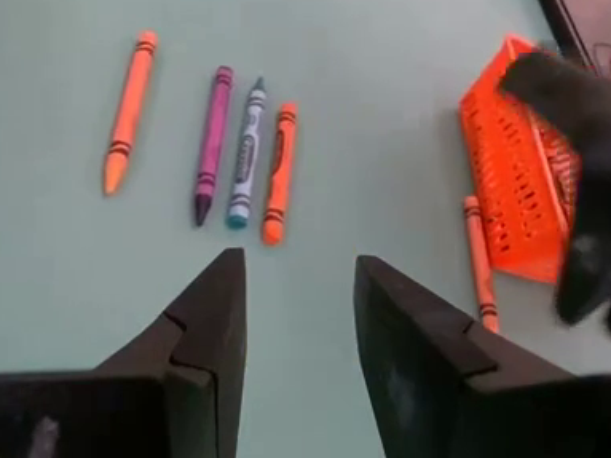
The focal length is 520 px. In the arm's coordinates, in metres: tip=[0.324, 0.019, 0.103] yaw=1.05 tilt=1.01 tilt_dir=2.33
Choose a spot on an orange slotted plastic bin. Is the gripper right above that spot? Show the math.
Orange slotted plastic bin: pixel (525, 161)
Where the gripper would land: (167, 384)
Gap right in the picture: about 0.187 m
Gap up in the picture: about 0.134 m
Picture right, in the arm's axes = (cos(yaw), sin(yaw)) = (cos(1.05), sin(1.05)) = (0.498, 0.867)
Picture up, in the arm's axes = (-sin(yaw), cos(yaw)) = (-0.867, 0.498)
Move = gap right * picture right + gap up * picture up = 0.187 * (0.498, 0.867) + 0.134 * (-0.867, 0.498) = (-0.023, 0.229) m
Goal = tip + move = (0.324, 0.019) + (-0.023, 0.229) = (0.301, 0.248) m
Distance to move = sqrt((-0.023)^2 + 0.229^2) = 0.230 m
Lined up (within 0.02 m)? 0.230 >= 0.02, so no
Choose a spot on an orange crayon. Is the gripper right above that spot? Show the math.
Orange crayon: pixel (273, 229)
Where the gripper would land: (167, 384)
Gap right in the picture: about 0.041 m
Gap up in the picture: about 0.072 m
Picture right, in the arm's axes = (cos(yaw), sin(yaw)) = (cos(1.05), sin(1.05)) = (0.498, 0.867)
Picture up, in the arm's axes = (-sin(yaw), cos(yaw)) = (-0.867, 0.498)
Move = gap right * picture right + gap up * picture up = 0.041 * (0.498, 0.867) + 0.072 * (-0.867, 0.498) = (-0.042, 0.071) m
Goal = tip + move = (0.324, 0.019) + (-0.042, 0.071) = (0.282, 0.090) m
Distance to move = sqrt((-0.042)^2 + 0.071^2) = 0.082 m
Lined up (within 0.02 m)? 0.082 >= 0.02, so no
